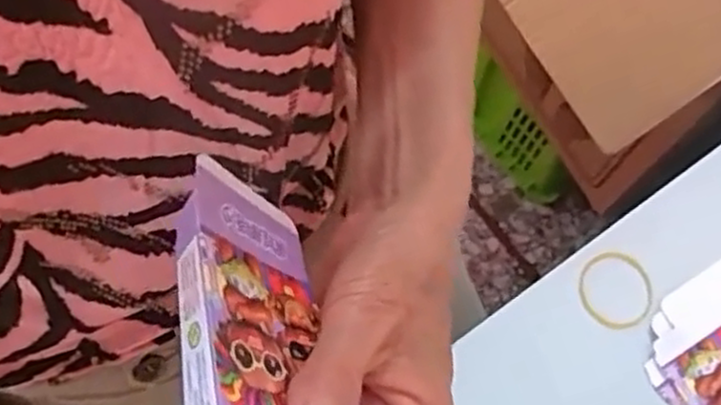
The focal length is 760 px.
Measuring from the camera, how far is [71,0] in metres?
0.235

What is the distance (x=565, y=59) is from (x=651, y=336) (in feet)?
0.863

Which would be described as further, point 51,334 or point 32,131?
point 51,334

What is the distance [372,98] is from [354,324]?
11.8cm

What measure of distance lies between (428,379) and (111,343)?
0.527 feet

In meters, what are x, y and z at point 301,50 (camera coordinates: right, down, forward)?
(-0.020, -0.051, 0.273)

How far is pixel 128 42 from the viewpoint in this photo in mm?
250

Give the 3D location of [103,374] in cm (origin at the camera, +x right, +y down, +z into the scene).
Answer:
(-12.4, 8.4, 35.8)

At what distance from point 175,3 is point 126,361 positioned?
0.185 m

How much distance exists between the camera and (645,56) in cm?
58.5

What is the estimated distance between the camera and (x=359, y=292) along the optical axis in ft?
0.879

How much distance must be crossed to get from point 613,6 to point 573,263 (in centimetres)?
24.5

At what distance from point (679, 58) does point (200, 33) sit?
1.414 feet

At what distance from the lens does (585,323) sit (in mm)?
426

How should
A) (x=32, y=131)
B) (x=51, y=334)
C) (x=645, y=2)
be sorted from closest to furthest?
(x=32, y=131), (x=51, y=334), (x=645, y=2)

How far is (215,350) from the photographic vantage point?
21.6 cm

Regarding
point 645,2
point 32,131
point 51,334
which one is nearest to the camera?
point 32,131

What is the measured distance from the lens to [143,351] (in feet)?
1.161

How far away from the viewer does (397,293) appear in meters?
0.266

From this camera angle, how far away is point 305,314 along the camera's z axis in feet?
0.886

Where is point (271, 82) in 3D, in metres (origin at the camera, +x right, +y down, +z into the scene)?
(-0.031, -0.041, 0.273)

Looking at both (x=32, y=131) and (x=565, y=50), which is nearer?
(x=32, y=131)
